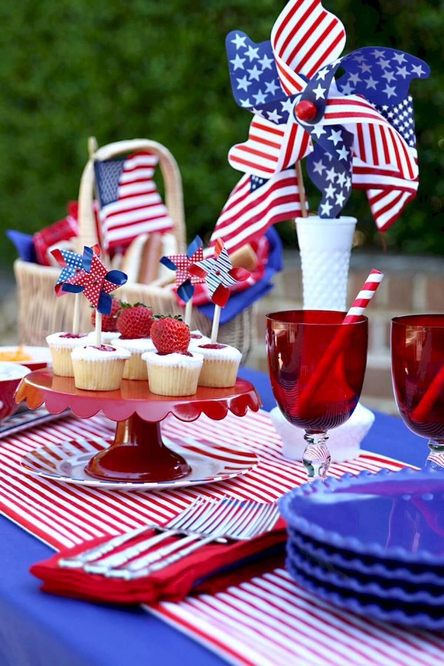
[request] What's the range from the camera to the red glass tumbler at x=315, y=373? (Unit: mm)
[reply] 1154 millimeters.
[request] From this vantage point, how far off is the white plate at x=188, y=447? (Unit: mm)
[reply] Estimated at 1385 millimeters.
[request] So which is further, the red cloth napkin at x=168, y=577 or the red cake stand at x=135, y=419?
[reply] The red cake stand is farther.
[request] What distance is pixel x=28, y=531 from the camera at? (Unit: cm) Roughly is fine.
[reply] Somewhere near 115 centimeters.
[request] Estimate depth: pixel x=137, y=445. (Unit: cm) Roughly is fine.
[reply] 131 centimeters or so.
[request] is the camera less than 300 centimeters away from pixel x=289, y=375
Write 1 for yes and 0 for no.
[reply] 1
